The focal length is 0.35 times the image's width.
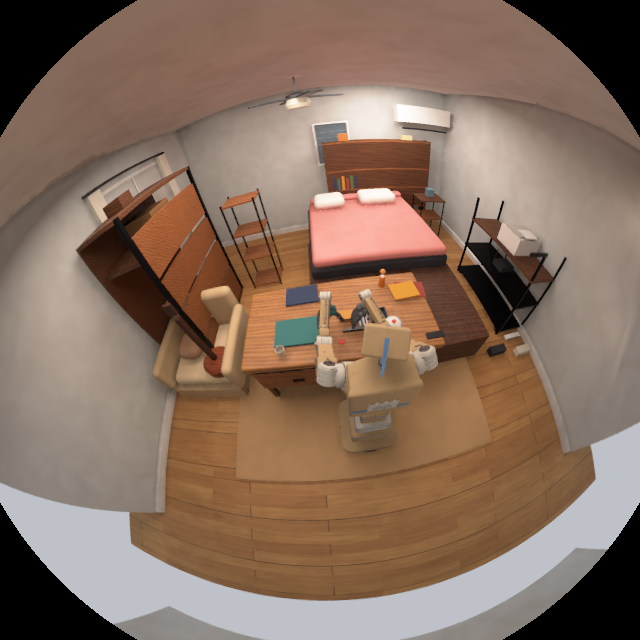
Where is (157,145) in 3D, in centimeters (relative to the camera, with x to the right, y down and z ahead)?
(-250.1, -268.5, 199.0)

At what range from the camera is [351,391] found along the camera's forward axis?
2.844 ft

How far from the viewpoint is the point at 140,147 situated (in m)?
1.661

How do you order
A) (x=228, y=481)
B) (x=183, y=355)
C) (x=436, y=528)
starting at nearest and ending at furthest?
(x=436, y=528) → (x=228, y=481) → (x=183, y=355)

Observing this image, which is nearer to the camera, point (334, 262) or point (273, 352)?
point (273, 352)

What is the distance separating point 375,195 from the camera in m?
3.076

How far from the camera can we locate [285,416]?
2.116 meters

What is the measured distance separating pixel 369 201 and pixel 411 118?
5.781 ft

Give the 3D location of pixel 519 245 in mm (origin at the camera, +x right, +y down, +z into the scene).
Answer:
(2193, -819, 1642)

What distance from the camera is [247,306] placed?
3.194 metres

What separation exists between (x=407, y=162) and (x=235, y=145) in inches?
119.14

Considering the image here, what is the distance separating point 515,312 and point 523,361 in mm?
754

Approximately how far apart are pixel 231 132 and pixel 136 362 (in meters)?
3.822

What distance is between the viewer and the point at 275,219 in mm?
4172

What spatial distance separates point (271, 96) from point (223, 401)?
458.0 centimetres

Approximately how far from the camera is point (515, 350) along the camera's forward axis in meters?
2.038

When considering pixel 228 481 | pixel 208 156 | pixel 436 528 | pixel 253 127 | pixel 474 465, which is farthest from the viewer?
pixel 208 156

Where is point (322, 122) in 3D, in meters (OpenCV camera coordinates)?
(0.042, -3.315, 2.688)

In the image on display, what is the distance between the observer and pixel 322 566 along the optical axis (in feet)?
3.635

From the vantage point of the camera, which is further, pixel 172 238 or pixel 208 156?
pixel 208 156

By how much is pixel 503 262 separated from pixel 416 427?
237.2cm

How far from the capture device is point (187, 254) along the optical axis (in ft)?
6.471
